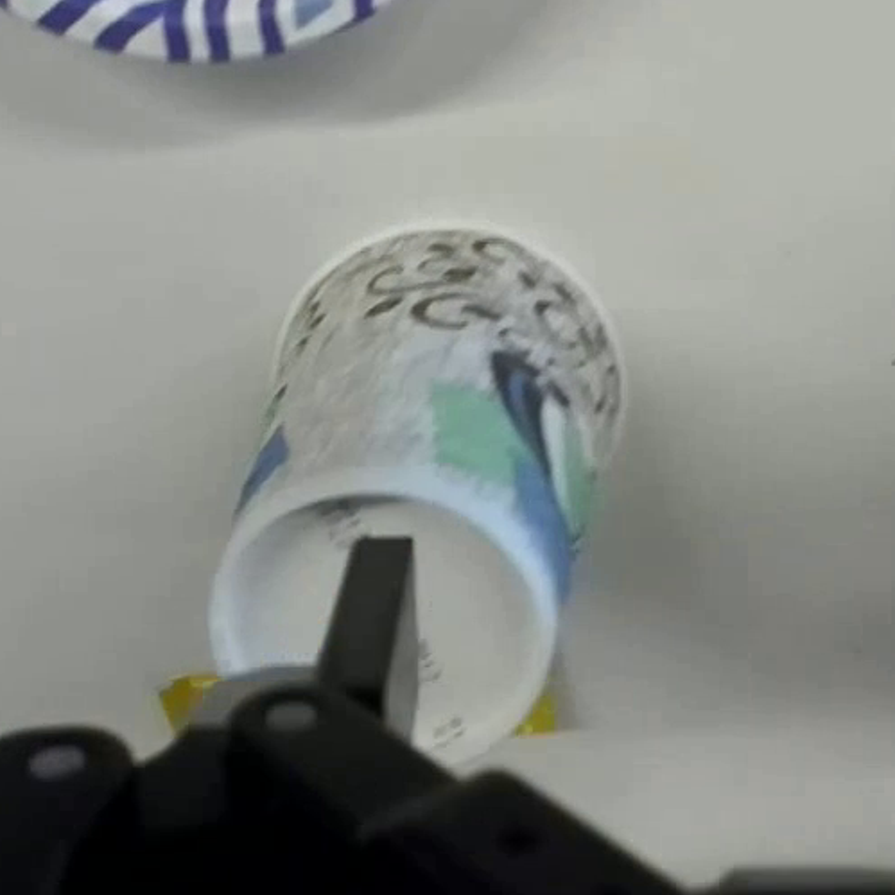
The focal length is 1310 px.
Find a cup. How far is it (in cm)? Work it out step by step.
Pixel: (442, 420)
Edge pixels: (263, 435), (585, 529)
Span in pixels = sqrt((585 - 263)^2 + (529 - 435)^2) = 335 px
Actual span ≈ 6.3 cm
Distance = focal length * actual span / span in pixels = 1310 * 6.3 / 335 = 24.6 cm
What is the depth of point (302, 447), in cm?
23.3
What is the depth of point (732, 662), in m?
0.357
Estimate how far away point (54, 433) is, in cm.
33.8
